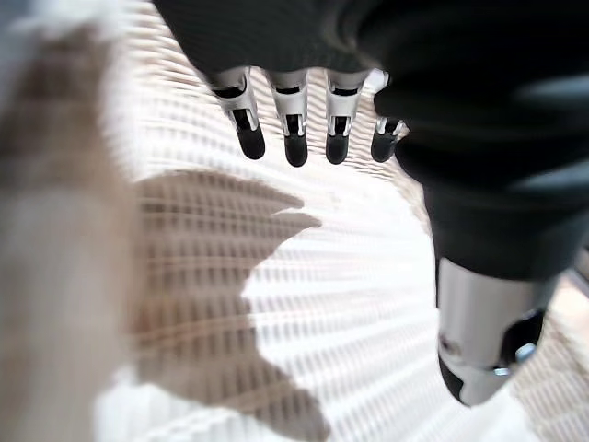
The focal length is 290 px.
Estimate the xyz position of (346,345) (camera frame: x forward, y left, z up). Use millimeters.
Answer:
(159, -25, -60)

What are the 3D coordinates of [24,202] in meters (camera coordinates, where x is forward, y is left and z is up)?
(0.087, 0.084, 0.011)

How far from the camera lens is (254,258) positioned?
149mm

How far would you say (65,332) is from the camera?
0.081 m

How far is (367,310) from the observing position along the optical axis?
188 mm

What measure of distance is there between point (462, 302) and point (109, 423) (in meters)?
0.100

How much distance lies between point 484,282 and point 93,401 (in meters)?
0.105

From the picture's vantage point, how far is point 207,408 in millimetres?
99

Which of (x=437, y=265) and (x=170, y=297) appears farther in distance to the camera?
(x=170, y=297)

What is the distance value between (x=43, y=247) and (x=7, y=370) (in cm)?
3.4

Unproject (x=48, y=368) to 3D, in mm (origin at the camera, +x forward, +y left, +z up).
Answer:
(74, 65, -34)

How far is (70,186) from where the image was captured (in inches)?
3.96

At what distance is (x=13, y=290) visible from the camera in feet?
0.245

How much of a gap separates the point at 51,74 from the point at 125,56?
49 mm

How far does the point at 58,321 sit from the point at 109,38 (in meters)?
0.135

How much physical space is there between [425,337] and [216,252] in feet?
0.548

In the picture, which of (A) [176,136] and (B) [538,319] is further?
(A) [176,136]

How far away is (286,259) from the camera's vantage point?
0.165 meters

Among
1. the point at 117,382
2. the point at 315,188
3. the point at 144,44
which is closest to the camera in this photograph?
the point at 117,382

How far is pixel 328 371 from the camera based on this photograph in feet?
0.465

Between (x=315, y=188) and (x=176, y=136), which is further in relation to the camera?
(x=315, y=188)

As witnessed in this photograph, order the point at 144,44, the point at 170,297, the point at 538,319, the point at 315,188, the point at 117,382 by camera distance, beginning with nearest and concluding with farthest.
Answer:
the point at 538,319, the point at 117,382, the point at 170,297, the point at 144,44, the point at 315,188

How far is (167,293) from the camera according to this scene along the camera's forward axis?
11.1cm
